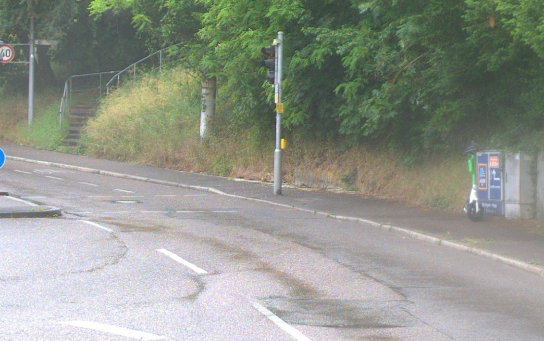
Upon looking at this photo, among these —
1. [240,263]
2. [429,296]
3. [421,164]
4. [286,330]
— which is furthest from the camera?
[421,164]

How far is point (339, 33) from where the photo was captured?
104 ft

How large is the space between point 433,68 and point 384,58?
2.11 m

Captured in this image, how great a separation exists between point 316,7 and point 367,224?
8.25m

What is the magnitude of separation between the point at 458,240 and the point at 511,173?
4765 millimetres

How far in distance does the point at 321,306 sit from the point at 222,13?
26.1 metres

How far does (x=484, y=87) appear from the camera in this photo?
1076 inches

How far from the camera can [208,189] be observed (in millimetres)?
36007

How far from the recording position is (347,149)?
118 ft

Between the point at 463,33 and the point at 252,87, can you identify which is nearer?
the point at 463,33

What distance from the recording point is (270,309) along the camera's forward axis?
50.2ft

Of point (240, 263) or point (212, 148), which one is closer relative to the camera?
point (240, 263)

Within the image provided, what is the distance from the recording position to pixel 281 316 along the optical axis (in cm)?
1477

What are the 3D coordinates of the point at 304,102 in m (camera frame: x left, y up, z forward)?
(-0.72, 1.47, 35.97)

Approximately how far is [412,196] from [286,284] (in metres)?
15.1

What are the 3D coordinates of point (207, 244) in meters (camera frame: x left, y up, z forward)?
(0.88, -1.00, 22.34)

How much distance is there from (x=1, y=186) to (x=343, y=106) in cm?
734

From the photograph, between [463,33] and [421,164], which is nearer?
[463,33]

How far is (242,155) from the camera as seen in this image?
40.2 meters

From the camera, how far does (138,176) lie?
39252 millimetres

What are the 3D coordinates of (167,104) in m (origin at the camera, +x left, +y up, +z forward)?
(2.88, 1.81, 45.43)

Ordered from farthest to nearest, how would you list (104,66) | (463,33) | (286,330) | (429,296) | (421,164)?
(104,66), (421,164), (463,33), (429,296), (286,330)

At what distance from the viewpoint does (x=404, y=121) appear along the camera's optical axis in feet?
105
